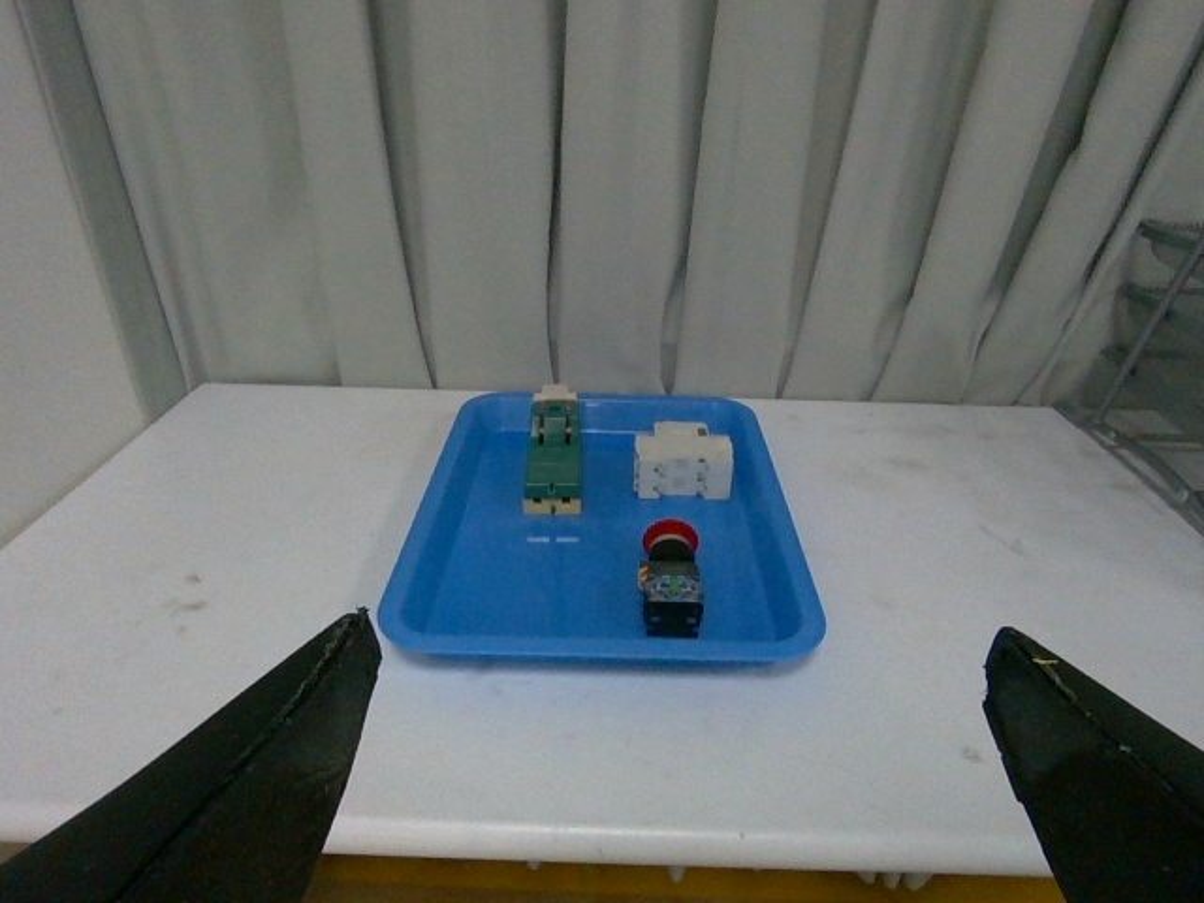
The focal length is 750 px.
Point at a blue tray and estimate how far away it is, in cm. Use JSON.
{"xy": [495, 582], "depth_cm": 50.9}
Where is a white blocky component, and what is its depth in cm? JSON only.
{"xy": [683, 459], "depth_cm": 58.1}
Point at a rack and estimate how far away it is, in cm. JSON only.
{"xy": [1148, 418], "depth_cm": 66.8}
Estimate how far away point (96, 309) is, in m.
0.629
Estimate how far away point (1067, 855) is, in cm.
8.4
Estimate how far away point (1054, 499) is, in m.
0.610
